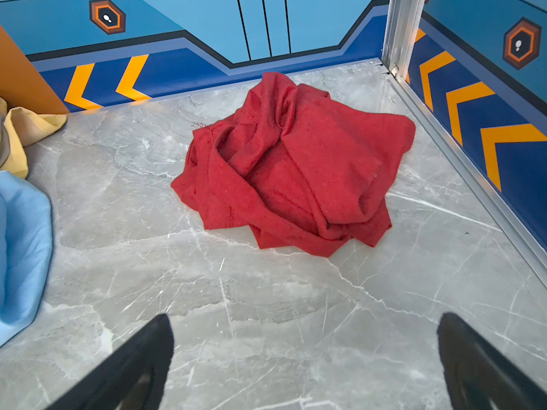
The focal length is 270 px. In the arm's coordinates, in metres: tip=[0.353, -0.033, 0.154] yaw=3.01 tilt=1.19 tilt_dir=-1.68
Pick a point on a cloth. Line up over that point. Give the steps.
Cloth: at (291, 169)
Going straight down, the gripper lands at: (314, 379)
Offset right in the picture ≈ -0.016 m
Offset up in the picture ≈ 0.149 m
Picture right, in the arm's axes = (cos(yaw), sin(yaw)) = (cos(3.01), sin(3.01)) = (-0.991, 0.131)
Picture up, in the arm's axes = (-sin(yaw), cos(yaw)) = (-0.131, -0.991)
Move = offset right * picture right + offset up * picture up = -0.016 * (-0.991, 0.131) + 0.149 * (-0.131, -0.991) = (-0.004, -0.150) m
Target = tip + move = (0.353, -0.033) + (-0.004, -0.150) = (0.349, -0.183) m
Distance to move = sqrt((-0.004)^2 + (-0.150)^2) = 0.150 m
Lined up before the move (within 0.02 m)? 0.150 >= 0.02, so no
